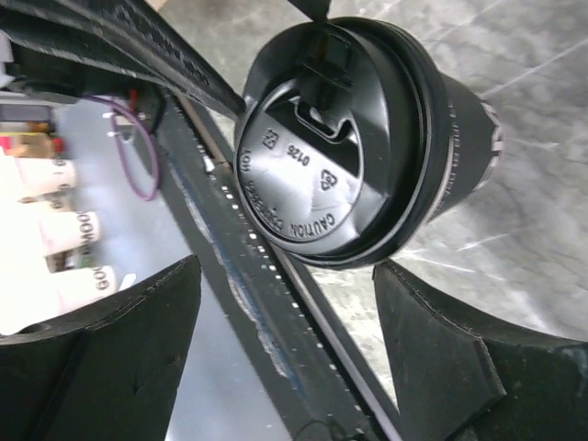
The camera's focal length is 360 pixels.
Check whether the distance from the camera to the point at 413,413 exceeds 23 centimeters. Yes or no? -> No
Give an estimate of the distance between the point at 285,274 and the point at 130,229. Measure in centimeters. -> 36.8 centimeters
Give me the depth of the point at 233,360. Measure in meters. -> 0.425 meters
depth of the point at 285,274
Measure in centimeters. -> 34.2 centimeters
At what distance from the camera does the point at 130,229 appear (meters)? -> 0.594 meters
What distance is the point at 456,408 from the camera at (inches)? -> 2.8 inches
